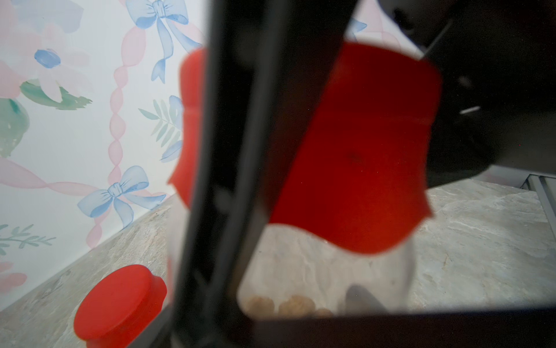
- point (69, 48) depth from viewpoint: 357 millimeters
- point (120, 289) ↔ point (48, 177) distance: 347 millimeters
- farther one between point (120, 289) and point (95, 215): Point (95, 215)
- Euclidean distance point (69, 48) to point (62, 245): 363 millimeters
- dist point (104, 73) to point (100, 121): 92 millimeters
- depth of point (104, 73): 401 millimeters
